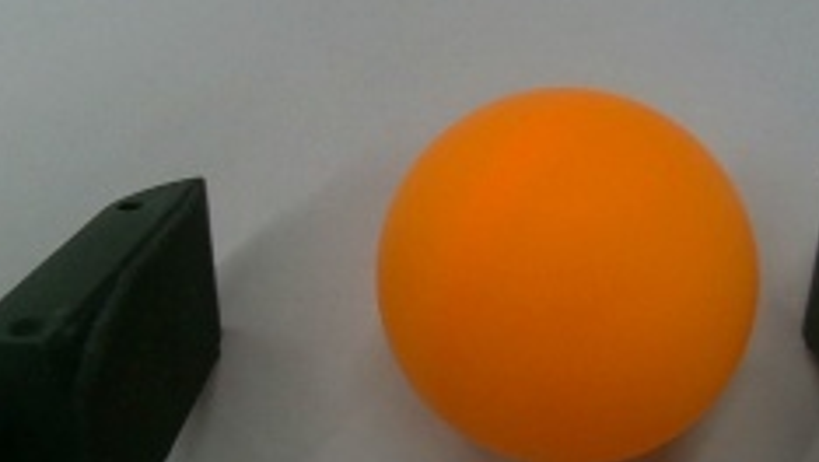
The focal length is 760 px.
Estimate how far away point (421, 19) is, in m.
0.126
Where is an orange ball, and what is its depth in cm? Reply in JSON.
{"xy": [568, 274], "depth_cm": 6.9}
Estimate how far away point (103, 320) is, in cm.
6.3
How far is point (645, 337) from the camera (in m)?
0.070
